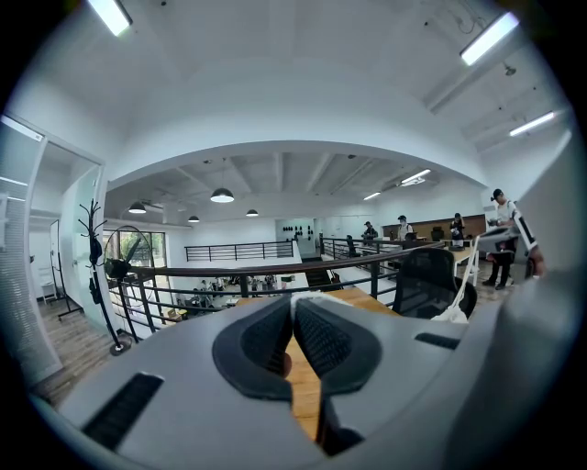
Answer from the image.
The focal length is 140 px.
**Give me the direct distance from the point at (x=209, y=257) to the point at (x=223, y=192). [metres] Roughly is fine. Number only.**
5.4

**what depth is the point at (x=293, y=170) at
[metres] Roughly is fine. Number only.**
4.9

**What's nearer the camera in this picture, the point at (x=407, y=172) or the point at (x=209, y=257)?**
point at (x=407, y=172)

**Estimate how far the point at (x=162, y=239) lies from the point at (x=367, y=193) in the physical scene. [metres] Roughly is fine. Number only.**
10.7

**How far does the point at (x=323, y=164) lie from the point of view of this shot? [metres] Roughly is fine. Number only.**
4.3

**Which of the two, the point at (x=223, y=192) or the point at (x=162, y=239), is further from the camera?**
point at (x=162, y=239)

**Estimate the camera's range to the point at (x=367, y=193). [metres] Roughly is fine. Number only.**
6.6

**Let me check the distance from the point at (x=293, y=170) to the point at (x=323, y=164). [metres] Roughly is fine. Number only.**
1.2

